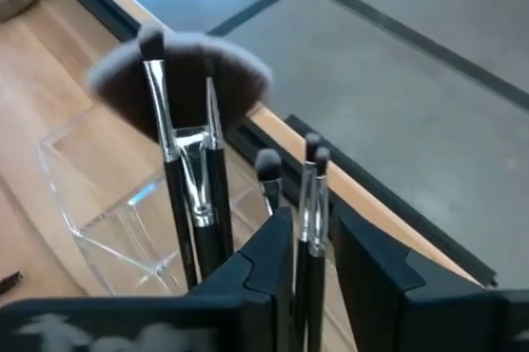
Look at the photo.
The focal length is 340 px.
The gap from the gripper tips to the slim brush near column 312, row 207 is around 0.008 meters.
